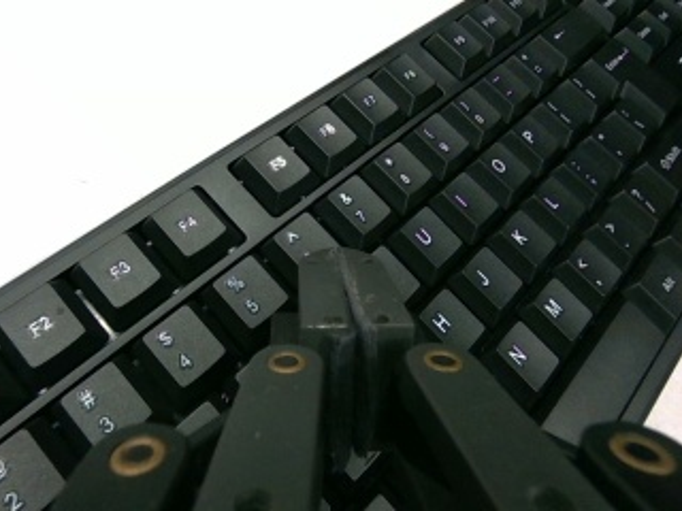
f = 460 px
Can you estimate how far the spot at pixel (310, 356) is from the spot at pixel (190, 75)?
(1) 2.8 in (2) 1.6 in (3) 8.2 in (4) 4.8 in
(4)

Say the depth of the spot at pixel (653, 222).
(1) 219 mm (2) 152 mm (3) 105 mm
(2)

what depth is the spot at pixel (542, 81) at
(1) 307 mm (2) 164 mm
(2)

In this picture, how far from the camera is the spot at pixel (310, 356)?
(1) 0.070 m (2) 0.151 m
(1)

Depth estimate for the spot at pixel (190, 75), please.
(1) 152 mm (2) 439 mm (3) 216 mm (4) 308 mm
(1)

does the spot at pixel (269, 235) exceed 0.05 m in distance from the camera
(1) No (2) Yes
(2)

